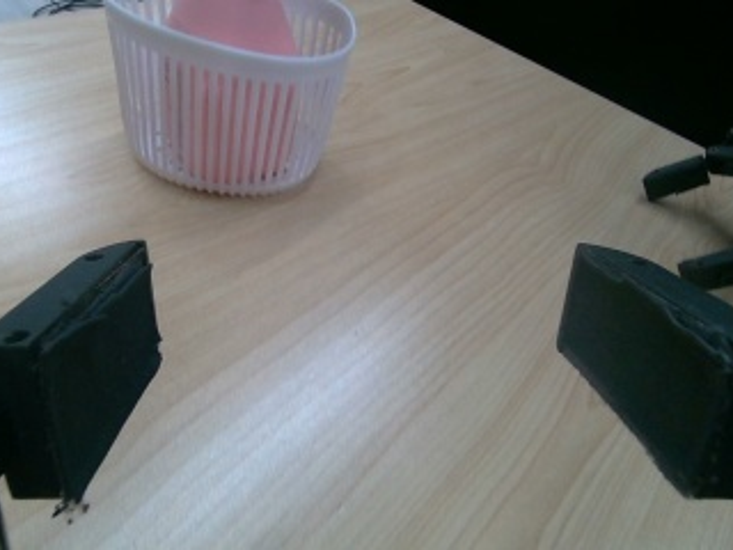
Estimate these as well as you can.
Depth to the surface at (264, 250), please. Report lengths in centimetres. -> approximately 27.4 centimetres
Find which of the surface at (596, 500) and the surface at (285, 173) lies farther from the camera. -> the surface at (285, 173)
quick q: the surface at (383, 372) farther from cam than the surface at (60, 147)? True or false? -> false
